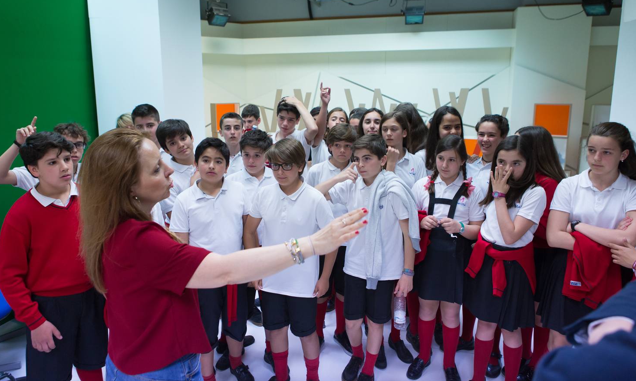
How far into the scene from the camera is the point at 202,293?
2.30m

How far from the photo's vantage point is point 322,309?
2.99 m

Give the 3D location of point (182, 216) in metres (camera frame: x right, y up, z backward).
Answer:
(-0.81, -0.16, -2.35)

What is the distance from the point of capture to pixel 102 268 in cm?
125

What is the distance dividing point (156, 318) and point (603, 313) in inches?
44.2

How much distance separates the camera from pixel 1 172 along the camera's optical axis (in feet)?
8.49

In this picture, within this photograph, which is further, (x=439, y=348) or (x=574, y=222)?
(x=439, y=348)

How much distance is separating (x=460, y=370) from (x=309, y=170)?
5.88ft

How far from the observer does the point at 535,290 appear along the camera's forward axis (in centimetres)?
236

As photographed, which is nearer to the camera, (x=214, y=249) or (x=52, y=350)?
(x=52, y=350)

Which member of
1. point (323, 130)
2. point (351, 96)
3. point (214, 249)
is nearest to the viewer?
point (214, 249)

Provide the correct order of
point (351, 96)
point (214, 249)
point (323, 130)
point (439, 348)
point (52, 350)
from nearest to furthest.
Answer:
point (52, 350), point (214, 249), point (439, 348), point (323, 130), point (351, 96)

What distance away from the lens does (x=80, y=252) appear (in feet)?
4.55

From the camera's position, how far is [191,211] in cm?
236

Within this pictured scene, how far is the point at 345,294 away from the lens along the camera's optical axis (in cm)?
252

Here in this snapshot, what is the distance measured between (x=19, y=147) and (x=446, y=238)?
2613mm

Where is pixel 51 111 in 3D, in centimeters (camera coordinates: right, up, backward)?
(-274, 81, -404)

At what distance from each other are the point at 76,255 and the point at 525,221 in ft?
7.72

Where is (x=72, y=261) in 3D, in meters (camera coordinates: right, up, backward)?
(-1.22, -0.35, -1.95)

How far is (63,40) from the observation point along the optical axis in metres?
4.20

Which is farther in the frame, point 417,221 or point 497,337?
point 497,337

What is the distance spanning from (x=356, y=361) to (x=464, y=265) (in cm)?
96

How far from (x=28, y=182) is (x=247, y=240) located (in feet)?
5.33
